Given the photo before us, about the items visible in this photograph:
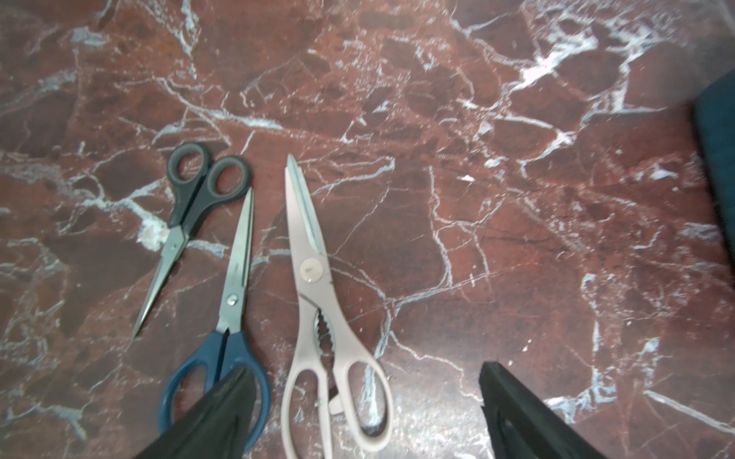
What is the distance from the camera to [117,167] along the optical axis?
0.201 m

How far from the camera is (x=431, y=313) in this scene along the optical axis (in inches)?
7.59

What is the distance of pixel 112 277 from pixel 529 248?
1.035ft

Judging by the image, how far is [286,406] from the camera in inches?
6.82

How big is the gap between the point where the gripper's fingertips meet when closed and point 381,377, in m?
0.098

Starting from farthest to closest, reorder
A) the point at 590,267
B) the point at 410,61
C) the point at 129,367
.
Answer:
the point at 410,61 > the point at 590,267 > the point at 129,367

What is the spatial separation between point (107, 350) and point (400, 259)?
21.2 cm

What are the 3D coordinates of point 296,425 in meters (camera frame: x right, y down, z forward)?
(-0.048, 0.125, 0.173)

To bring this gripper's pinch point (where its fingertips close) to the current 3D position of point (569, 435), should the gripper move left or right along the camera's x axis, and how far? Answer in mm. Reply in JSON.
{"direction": "right", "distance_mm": 48}

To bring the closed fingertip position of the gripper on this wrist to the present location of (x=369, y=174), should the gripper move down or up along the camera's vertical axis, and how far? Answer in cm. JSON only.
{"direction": "up", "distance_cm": 9.1}

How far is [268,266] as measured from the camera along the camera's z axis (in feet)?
0.633

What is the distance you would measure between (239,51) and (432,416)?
0.318 meters

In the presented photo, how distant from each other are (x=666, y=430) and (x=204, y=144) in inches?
15.91

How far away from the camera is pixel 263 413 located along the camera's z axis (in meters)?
0.166

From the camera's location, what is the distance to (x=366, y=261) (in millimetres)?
198

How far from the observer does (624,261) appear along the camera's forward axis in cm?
21.0

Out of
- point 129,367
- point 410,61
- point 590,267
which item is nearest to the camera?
point 129,367

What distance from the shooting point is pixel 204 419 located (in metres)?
0.068

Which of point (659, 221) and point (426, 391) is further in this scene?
point (659, 221)

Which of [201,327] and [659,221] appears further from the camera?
[659,221]

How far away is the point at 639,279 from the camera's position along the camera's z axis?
0.682 ft

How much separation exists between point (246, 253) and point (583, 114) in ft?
1.037

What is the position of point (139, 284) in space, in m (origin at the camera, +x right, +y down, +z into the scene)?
(-0.164, 0.038, 0.185)

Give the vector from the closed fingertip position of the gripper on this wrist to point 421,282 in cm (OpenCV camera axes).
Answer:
(4.1, -1.1, 10.2)

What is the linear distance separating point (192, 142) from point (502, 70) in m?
0.278

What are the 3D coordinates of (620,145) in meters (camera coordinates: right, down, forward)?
(0.230, -0.070, 0.233)

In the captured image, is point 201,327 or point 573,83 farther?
point 573,83
